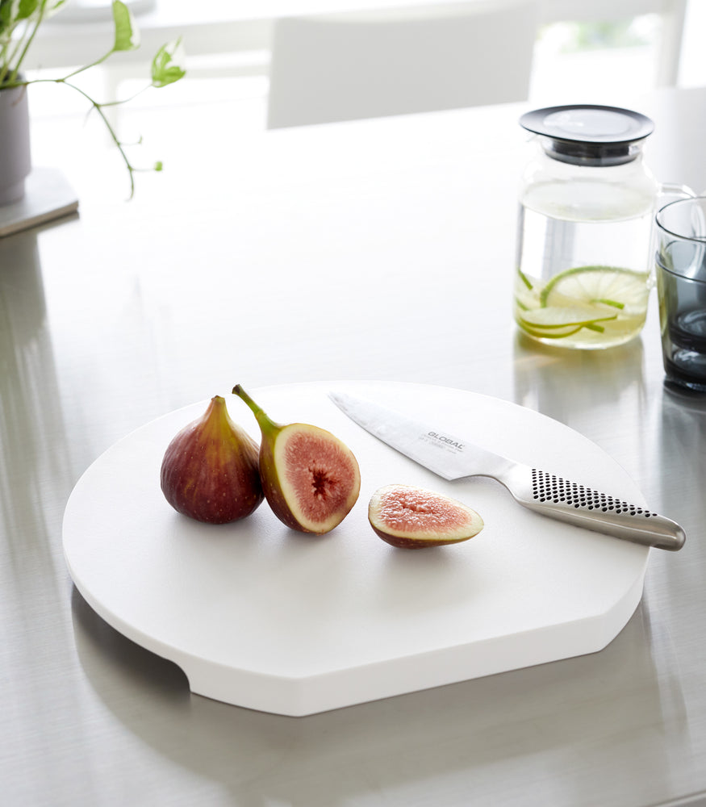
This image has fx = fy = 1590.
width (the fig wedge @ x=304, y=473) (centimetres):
5.5
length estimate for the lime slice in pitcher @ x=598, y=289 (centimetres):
7.5
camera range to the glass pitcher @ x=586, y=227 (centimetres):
112.5
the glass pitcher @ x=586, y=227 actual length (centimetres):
17.3
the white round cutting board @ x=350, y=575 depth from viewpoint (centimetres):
88.0
